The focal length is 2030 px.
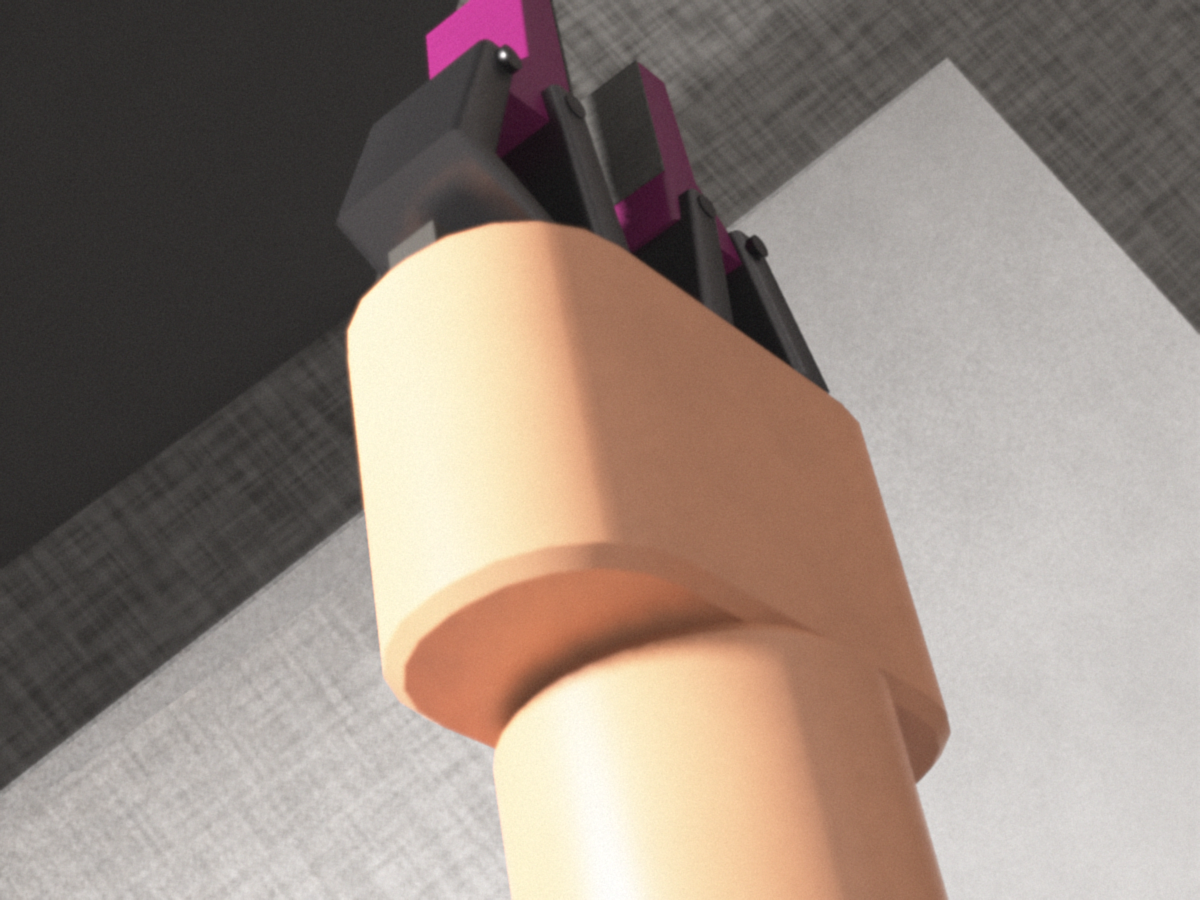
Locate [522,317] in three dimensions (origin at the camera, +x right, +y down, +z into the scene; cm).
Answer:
(-1.0, -1.7, 26.4)

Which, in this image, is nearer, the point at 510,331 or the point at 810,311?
the point at 510,331

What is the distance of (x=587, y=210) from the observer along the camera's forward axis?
1.000ft

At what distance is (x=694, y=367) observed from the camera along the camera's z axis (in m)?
0.280

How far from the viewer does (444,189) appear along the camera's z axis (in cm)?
28.9

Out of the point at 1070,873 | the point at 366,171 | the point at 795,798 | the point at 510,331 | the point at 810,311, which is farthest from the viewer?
the point at 810,311

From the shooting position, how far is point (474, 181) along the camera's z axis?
0.943 feet

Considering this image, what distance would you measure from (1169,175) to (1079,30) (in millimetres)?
142

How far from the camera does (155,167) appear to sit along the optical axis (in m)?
0.954

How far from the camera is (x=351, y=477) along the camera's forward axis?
55.67 inches

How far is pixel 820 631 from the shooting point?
0.881 ft

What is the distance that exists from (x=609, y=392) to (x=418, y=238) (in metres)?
0.042

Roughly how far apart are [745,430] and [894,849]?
6.6 centimetres

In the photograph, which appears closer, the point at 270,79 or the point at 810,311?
the point at 810,311

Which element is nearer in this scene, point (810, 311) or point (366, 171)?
point (366, 171)

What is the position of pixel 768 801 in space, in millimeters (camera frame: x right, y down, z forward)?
(20, 41, 239)

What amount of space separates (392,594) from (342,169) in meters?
0.931

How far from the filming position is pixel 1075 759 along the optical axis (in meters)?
0.689

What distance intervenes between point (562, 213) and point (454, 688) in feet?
0.273

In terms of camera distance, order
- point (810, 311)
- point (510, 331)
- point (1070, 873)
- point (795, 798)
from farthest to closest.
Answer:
point (810, 311) > point (1070, 873) > point (510, 331) > point (795, 798)

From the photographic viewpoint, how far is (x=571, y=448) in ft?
0.824

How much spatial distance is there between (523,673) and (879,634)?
5.4cm

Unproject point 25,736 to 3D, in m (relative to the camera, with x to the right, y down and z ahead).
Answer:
(-0.372, 0.185, 1.312)
